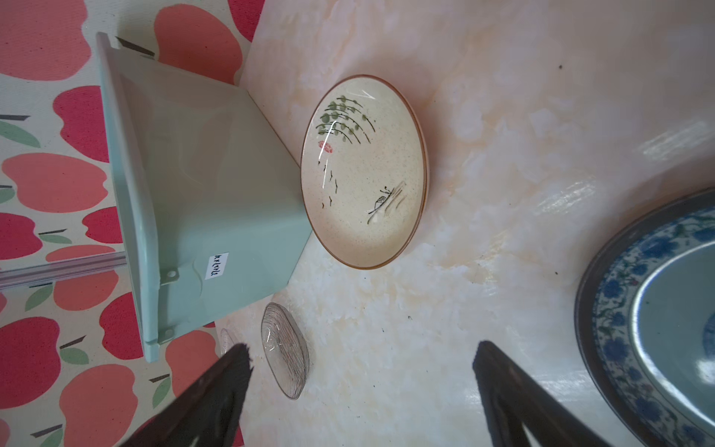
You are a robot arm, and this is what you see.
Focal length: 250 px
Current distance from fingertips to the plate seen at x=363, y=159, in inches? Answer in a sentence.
The Euclidean distance from the gripper fingertips to the plate seen at x=363, y=159 is 8.5 inches.

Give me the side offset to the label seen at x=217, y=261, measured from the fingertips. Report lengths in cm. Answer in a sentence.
To line the gripper up with the label seen at x=217, y=261, it needs to move 15.5 centimeters to the left.

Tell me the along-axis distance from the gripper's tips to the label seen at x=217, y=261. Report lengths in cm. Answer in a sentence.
Counting only the direction the gripper points, the label seen at x=217, y=261 is ahead of the jaw tips by 16.1 centimeters.

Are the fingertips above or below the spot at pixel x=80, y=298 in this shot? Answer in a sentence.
In the shot, the fingertips are below the spot at pixel x=80, y=298.

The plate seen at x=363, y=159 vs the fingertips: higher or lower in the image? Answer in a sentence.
In the image, the plate seen at x=363, y=159 appears higher than the fingertips.

